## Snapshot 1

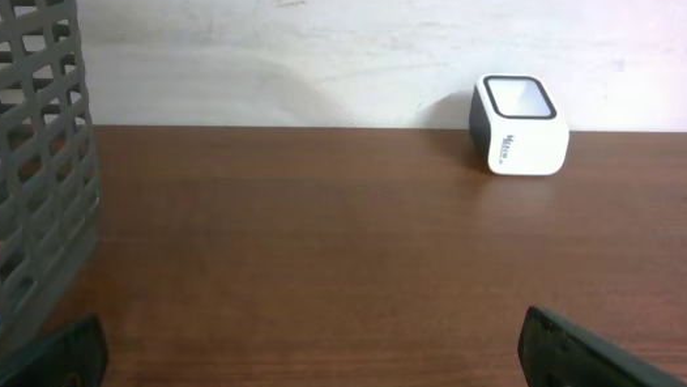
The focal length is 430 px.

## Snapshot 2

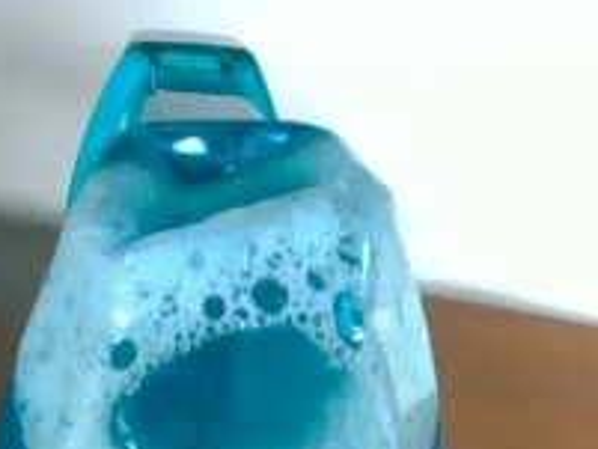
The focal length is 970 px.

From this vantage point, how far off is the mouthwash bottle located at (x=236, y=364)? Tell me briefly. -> Around 7.7 cm.
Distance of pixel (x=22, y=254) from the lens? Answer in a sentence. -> I'd estimate 32.6 cm.
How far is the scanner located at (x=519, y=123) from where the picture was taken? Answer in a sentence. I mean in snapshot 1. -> I'd say 49.6 cm.
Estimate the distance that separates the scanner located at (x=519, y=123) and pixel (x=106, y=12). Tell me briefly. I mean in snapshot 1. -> About 54.3 cm, straight-line.
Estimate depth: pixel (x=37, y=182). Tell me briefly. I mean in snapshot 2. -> Approximately 65.3 cm.
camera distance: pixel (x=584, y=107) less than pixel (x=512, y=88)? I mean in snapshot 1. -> No.
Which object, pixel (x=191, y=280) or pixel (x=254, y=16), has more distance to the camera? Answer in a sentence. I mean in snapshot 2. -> I think pixel (x=254, y=16).
